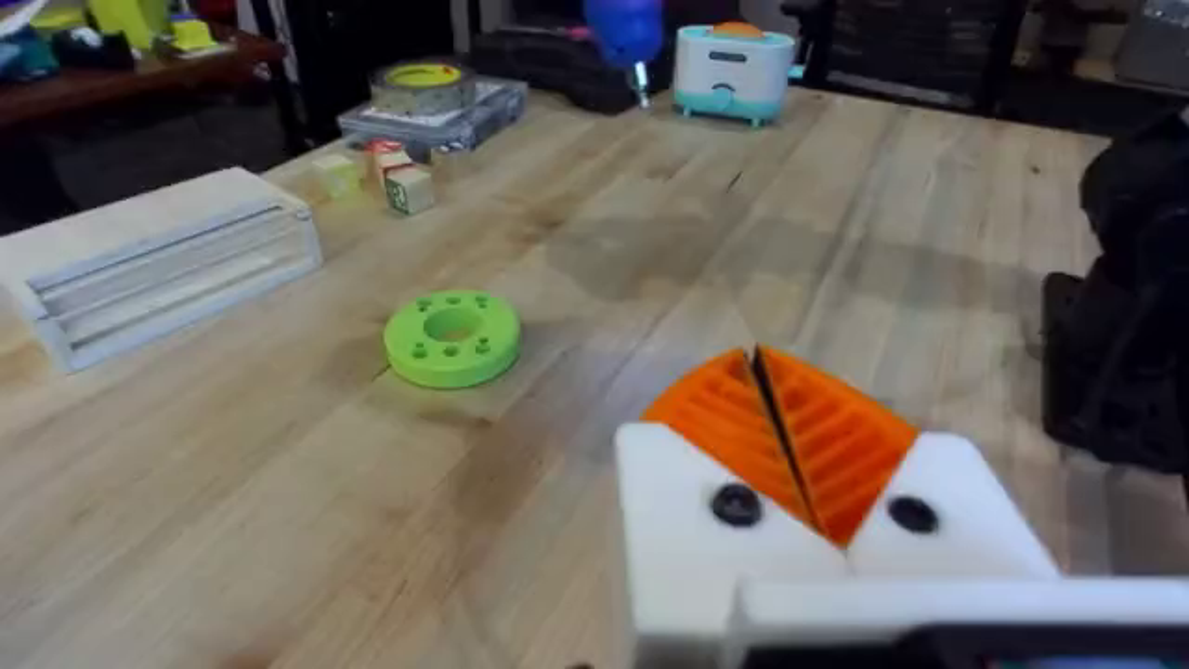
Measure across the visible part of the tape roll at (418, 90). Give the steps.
Physical size ≈ 10.6 cm
Opposite edges: (372, 88), (474, 88)
Size in pixels = 474 - 372 = 102 px
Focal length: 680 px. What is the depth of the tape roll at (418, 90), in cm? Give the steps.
Depth = focal length * physical size / size in pixels = 680 * 10.6 / 102 = 70.7 cm
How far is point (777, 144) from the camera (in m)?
0.760
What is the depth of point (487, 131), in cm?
74.6
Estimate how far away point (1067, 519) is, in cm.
35.0
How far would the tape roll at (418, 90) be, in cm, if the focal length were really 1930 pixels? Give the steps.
Depth = focal length * physical size / size in pixels = 1930 * 10.6 / 102 = 200.6 cm
